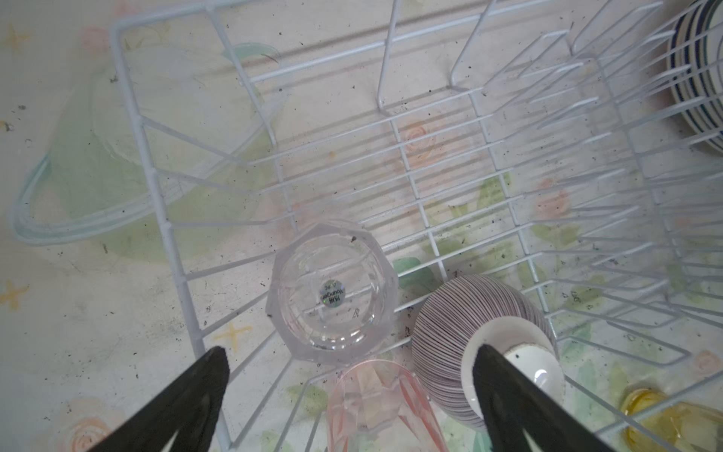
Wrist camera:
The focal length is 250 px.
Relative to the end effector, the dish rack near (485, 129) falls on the right.
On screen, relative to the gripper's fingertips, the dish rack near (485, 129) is higher.
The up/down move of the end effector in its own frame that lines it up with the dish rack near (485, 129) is 0.046m up.
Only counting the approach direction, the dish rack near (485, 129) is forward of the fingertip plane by 0.210m.
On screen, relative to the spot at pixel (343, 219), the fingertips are lower.
